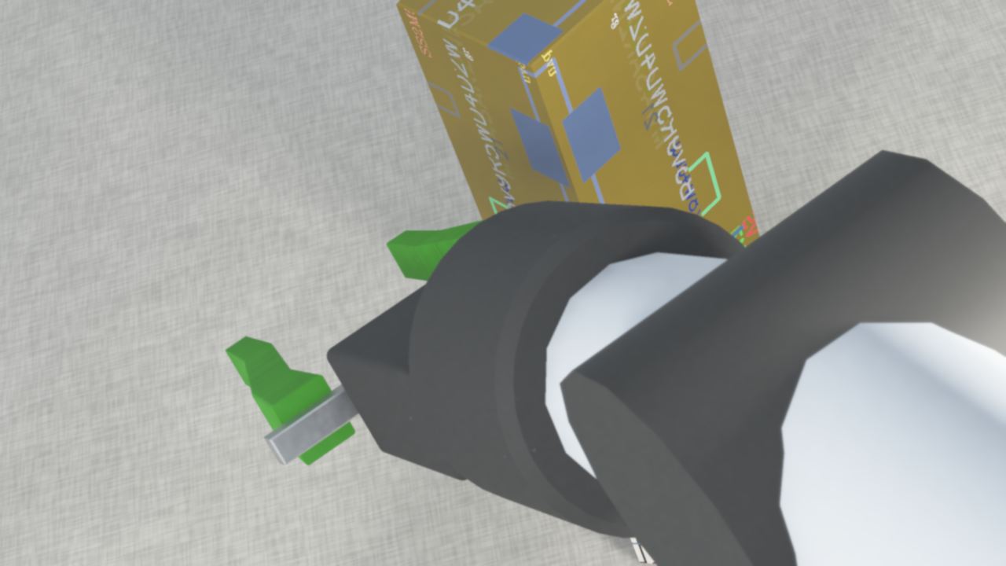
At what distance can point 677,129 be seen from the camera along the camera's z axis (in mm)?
754

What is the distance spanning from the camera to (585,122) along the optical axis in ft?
2.355

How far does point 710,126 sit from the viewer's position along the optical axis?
76.7 centimetres

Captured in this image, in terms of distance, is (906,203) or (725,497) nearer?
(725,497)

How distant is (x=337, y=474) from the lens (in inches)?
33.40

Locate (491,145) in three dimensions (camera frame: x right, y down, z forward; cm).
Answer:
(-0.4, -4.8, 75.3)

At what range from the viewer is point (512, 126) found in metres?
0.731

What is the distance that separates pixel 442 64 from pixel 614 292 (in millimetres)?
302

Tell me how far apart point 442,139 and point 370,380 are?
0.444 m

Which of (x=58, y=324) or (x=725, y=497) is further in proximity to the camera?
(x=58, y=324)

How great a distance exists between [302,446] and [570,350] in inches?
5.19

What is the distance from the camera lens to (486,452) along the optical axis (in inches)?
18.72

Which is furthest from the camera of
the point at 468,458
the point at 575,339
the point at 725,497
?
the point at 468,458

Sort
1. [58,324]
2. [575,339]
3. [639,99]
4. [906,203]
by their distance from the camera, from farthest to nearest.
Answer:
[58,324], [639,99], [575,339], [906,203]

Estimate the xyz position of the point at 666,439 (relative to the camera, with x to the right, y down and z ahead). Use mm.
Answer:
(28, 27, 369)

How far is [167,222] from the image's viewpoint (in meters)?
0.981

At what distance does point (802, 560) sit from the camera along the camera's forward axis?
36.6 centimetres

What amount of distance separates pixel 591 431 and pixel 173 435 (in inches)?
19.80

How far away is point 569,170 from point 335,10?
0.362 meters

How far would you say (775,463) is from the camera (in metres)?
0.368

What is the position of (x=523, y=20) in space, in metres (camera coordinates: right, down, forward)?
(0.007, -0.086, 0.706)
